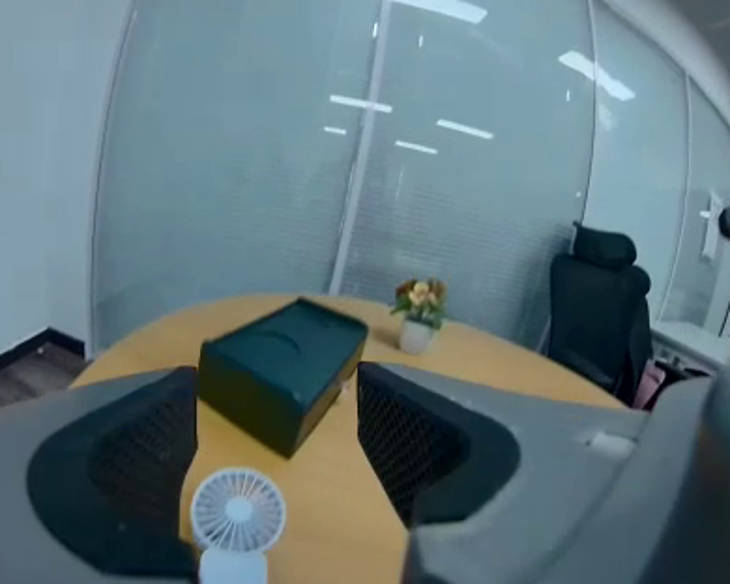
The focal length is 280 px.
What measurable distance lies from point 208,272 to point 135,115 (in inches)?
29.93

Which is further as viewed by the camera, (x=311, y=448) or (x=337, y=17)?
(x=337, y=17)

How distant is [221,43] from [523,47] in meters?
1.322

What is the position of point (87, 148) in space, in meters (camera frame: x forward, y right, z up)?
(0.719, -1.166, 0.567)

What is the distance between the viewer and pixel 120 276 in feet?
3.177

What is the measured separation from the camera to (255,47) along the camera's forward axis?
0.768 m

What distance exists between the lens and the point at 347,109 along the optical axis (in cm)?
92.6

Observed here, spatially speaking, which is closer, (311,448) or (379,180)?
(311,448)

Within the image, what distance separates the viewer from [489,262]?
48.53 inches

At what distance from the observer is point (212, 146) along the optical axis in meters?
0.872

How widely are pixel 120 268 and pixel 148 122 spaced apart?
67.4cm

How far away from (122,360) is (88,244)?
1097 millimetres

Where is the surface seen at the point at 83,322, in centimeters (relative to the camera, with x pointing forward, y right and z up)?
(96.2, -131.2, -23.9)

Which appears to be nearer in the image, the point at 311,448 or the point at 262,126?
the point at 311,448

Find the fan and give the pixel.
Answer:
[238, 511]

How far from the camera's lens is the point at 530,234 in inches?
48.64

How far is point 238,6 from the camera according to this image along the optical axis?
26.89 inches

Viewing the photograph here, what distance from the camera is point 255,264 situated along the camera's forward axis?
1059 millimetres
